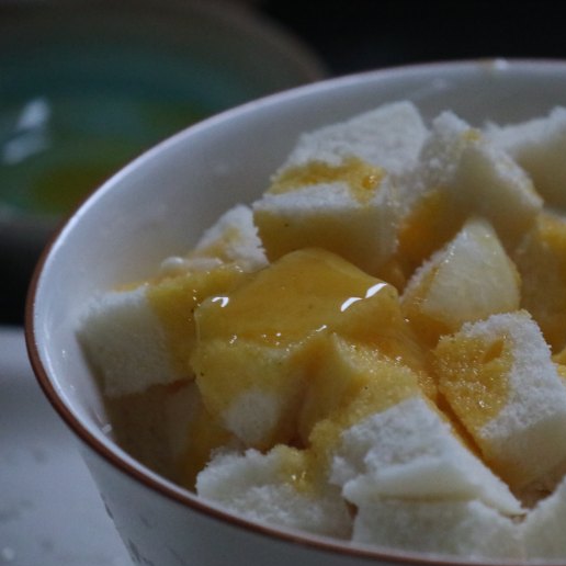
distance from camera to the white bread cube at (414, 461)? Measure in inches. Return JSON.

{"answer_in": 8.5}

